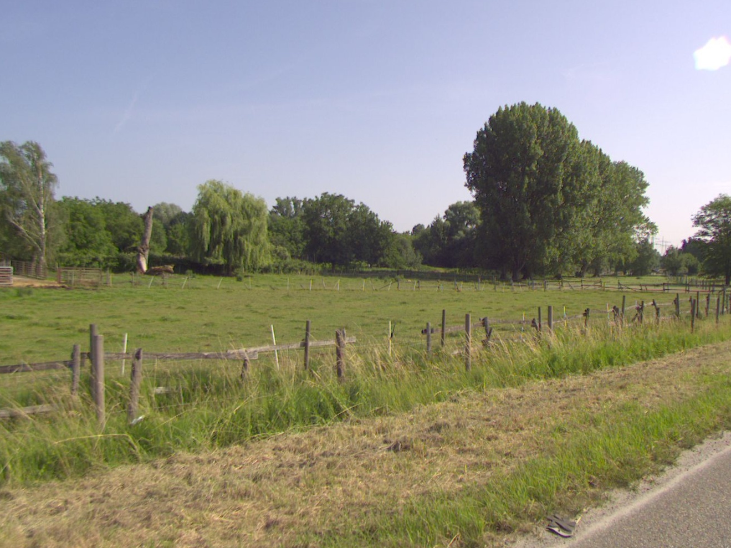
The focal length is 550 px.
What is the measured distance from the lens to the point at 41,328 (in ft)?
78.3

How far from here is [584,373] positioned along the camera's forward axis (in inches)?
456

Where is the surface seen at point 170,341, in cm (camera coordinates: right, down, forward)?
(-736, 247, 2086)

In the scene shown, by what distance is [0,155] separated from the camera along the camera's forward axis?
55909 mm

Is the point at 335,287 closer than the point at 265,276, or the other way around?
the point at 335,287

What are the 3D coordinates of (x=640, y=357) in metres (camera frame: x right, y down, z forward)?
(6.78, 1.98, 13.55)

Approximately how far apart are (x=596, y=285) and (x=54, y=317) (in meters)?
68.4

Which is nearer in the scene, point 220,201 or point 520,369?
point 520,369

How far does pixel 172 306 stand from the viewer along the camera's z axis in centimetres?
3751

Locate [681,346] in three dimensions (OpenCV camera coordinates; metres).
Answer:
(9.00, 1.97, 15.60)

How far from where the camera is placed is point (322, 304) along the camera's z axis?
4222cm

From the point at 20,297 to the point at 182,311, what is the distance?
45.0ft

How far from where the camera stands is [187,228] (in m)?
76.0

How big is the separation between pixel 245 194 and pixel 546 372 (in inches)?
2816

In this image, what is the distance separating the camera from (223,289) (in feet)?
179

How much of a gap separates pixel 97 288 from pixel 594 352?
44.6 meters

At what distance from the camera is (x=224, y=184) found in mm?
77073

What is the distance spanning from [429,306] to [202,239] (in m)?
41.6

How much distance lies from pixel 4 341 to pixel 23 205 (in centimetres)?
4687

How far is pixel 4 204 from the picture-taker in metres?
57.5

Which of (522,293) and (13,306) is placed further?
(522,293)

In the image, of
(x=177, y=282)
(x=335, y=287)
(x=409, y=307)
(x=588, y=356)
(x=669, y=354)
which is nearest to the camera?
(x=588, y=356)

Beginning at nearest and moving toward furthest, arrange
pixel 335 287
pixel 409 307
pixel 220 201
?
1. pixel 409 307
2. pixel 335 287
3. pixel 220 201
